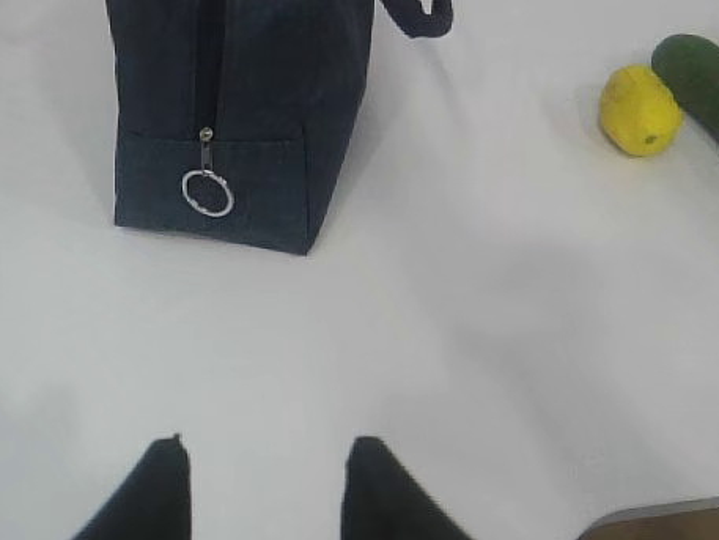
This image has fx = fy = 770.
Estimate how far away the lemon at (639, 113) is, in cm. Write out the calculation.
Real size: about 6.0 cm
Endpoints: (609, 78), (667, 145)
Size in pixels = sqrt((667 - 609)^2 + (145 - 78)^2) = 89 px
Distance from the camera = focal length * real size / size in pixels = 770 * 6.0 / 89 = 51.9 cm
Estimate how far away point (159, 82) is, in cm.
37.5
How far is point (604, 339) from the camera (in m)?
0.42
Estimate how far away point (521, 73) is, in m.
0.56
